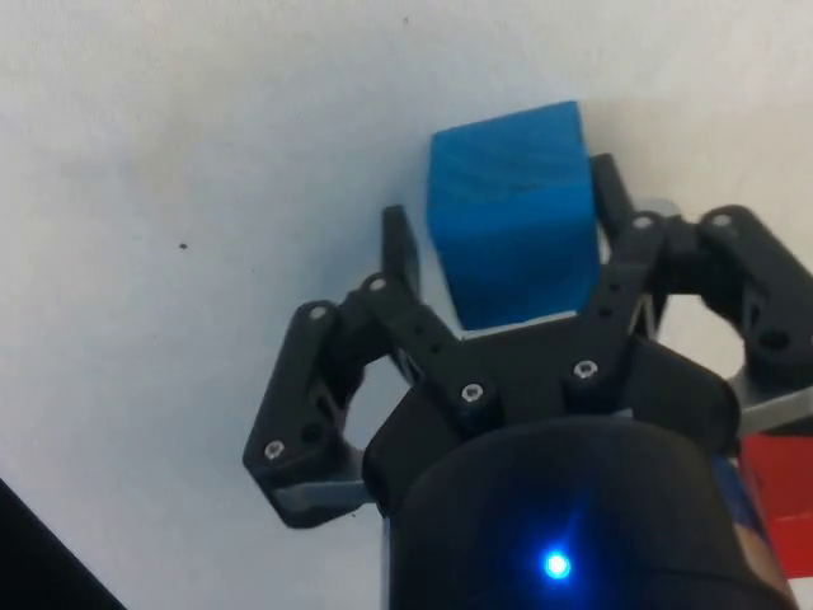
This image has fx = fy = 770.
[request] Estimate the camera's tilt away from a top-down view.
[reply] approx. 40 degrees
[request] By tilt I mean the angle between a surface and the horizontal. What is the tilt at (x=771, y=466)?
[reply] approx. 87 degrees
